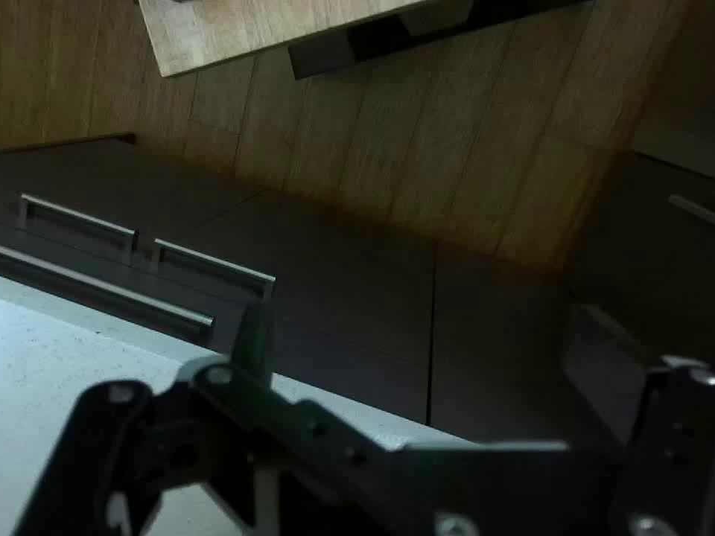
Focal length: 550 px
Prompt: Taking depth into account, what's the distance between the surface at (260, 295) and the surface at (471, 499)?
Response: approximately 657 millimetres

Prompt: What is the distance between the camera and the surface at (638, 482)?
Response: approximately 81 millimetres

Prompt: Compute the norm of the vector from the surface at (401, 210) to the surface at (638, 482).
Response: approximately 1258 millimetres

Prompt: How much further from the camera does the surface at (161, 214) appear to be than the surface at (608, 464)?
Response: approximately 831 millimetres

Prompt: So how far away from us is the surface at (401, 210) in this picture?
Response: approximately 1326 millimetres

Prompt: Guess how far the surface at (377, 411) is from the lens.
Response: approximately 522 millimetres

